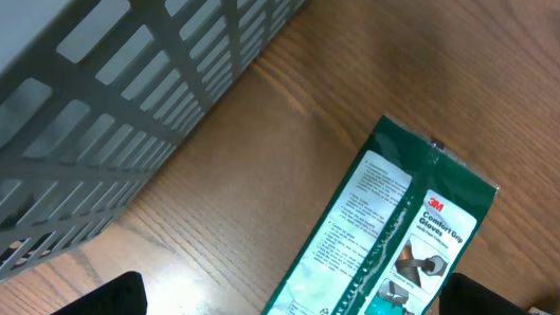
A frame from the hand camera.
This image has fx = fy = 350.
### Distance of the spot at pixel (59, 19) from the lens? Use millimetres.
93

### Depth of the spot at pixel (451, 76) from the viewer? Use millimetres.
357

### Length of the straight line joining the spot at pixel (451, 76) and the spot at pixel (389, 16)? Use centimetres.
9.1

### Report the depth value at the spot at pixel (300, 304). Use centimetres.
31.2

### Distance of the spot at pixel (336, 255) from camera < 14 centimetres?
no

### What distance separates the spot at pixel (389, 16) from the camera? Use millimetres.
364

